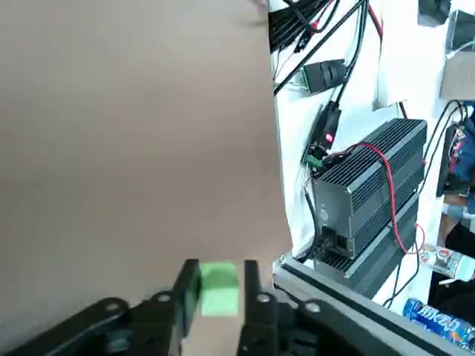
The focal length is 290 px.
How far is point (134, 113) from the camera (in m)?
0.219
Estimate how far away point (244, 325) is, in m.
0.085
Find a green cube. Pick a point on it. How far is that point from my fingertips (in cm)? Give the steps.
Where the fingertips would meet: at (223, 275), depth ≈ 15.6 cm
Green cube: at (219, 292), depth ≈ 13.6 cm
Forward = object depth - fingertip depth = 13.6 - 15.6 = -2.0 cm
Right of the fingertips ≈ -0.1 cm
Down from the fingertips ≈ 0.2 cm
Straight-line distance = sqrt(forward^2 + right^2 + down^2) = sqrt((-2.0)^2 + (-0.1)^2 + 0.2^2) = 2.0 cm
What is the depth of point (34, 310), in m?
0.200
